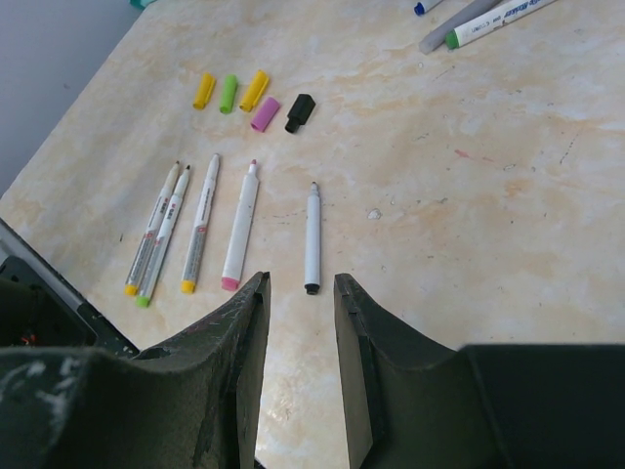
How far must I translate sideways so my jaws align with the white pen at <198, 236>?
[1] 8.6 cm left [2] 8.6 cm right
1
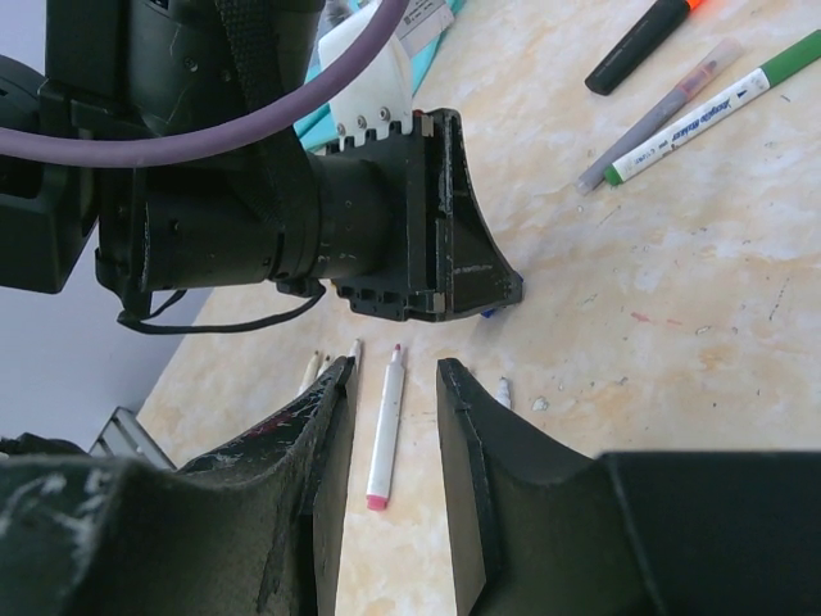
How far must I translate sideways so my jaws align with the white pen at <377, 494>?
1.5 cm left
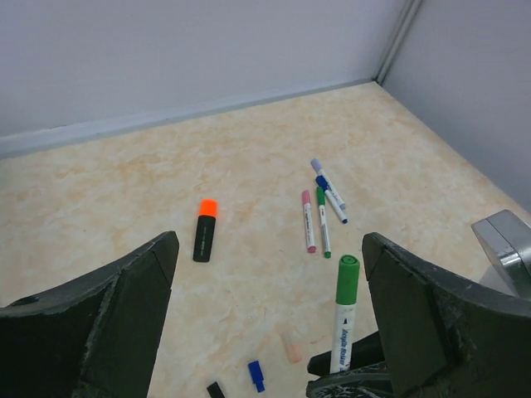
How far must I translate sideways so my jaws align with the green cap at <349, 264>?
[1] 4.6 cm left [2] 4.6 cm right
2
